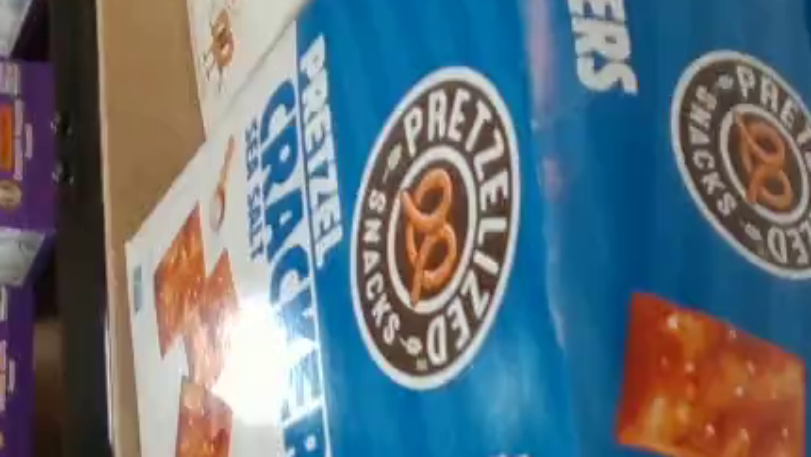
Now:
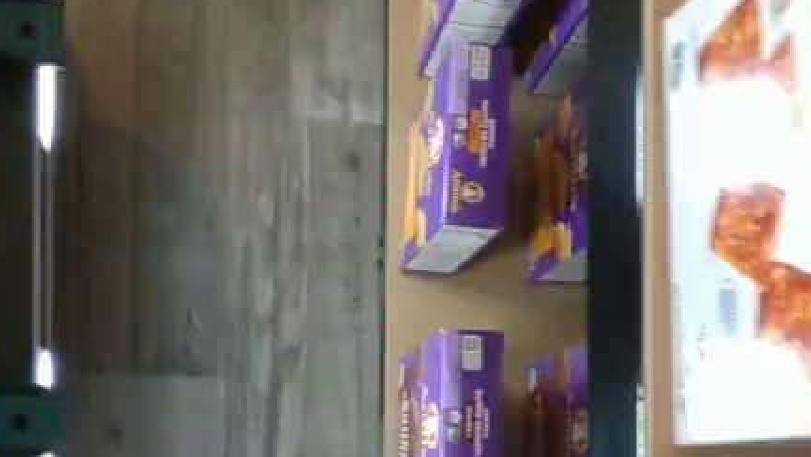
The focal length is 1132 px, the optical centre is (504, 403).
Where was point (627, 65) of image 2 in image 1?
[95, 290]
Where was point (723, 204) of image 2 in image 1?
[183, 427]
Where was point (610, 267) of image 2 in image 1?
out of view
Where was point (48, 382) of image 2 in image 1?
out of view
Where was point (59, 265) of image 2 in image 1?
out of view
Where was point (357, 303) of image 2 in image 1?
out of view
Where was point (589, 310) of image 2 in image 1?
out of view
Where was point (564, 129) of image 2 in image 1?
hidden
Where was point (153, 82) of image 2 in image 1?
out of view
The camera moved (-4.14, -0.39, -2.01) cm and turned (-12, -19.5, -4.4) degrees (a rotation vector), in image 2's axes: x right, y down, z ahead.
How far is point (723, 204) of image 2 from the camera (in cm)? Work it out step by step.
In image 1: (183, 427)
Lens distortion: small
With the camera's turn undone = (183, 427) rotated by (12, 19.5, 4.4) degrees = (584, 179)
Disparity in x = 584 - 723 = -139 px
Pixels from centre = 584 - 504 = 80 px
Depth = (focal length * move right - pixels from centre * move ahead) / disparity = (1132 * (-4.14) - 80 * (-2.01)) / (-139) = (-4686.48 - (-160.8)) / (-139) = -4525.68 / (-139) = 32.6 cm
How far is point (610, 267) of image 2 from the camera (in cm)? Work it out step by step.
In image 1: out of view, so can't triangulate
Depth by eye: about 41.3 cm
